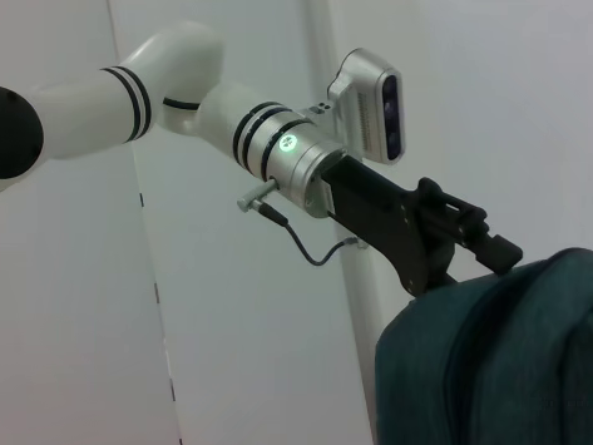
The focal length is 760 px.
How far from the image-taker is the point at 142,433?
138.4 centimetres

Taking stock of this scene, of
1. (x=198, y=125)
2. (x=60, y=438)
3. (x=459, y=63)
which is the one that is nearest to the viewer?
(x=198, y=125)

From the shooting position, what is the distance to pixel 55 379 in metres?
1.38

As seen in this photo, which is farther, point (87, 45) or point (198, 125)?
point (87, 45)

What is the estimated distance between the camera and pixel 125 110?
61.4cm

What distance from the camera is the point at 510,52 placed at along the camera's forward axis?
863 millimetres

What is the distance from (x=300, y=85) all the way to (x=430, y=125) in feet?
1.30

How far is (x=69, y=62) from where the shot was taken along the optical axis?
4.549 feet

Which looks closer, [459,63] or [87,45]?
[459,63]

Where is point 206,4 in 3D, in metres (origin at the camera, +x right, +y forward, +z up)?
(-0.166, 1.389, 0.400)

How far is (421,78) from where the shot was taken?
3.479ft

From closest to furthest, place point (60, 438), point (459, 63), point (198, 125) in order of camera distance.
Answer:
point (198, 125)
point (459, 63)
point (60, 438)

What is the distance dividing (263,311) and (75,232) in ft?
1.23

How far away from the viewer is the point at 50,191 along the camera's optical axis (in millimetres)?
1387

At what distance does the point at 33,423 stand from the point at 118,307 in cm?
25.4

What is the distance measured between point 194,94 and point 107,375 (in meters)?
0.85

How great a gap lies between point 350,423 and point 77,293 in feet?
1.81

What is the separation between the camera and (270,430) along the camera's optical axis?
54.70 inches

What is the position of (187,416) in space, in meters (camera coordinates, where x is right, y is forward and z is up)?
(-0.199, 1.388, -0.355)

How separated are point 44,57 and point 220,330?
0.60 m

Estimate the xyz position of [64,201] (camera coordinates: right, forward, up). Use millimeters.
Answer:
(-427, 1389, 39)

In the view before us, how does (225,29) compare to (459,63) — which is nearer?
(459,63)

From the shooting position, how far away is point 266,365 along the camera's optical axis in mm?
1394
